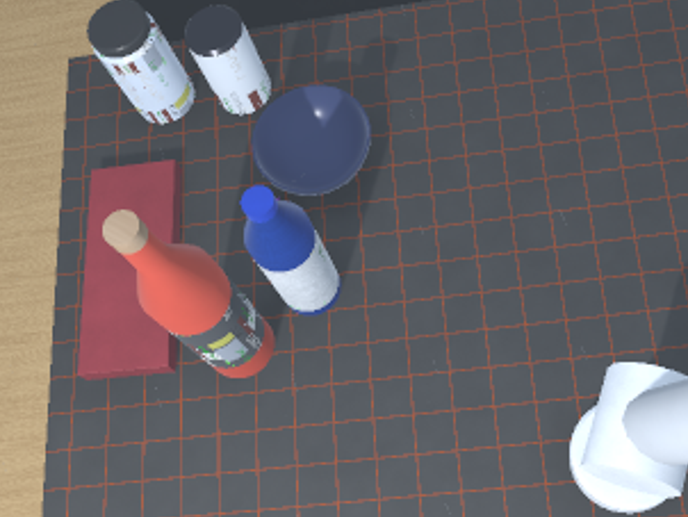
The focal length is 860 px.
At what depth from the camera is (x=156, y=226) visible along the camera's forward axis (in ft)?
3.26

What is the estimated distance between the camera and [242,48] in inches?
38.07

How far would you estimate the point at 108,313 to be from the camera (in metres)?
0.96

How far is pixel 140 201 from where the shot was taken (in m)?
1.01

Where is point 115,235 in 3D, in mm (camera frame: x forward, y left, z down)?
(668, 175, -16)

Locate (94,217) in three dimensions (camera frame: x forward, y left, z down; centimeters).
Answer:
(101.4, 28.8, -4.6)

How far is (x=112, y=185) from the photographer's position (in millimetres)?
1026

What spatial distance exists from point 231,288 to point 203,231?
21.9cm

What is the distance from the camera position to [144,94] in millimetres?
1014

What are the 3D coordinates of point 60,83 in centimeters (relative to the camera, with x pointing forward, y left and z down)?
(197.3, 62.6, -38.4)

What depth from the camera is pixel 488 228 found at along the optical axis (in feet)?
3.08

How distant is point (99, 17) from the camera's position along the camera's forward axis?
0.97m

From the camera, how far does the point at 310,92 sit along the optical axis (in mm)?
1007
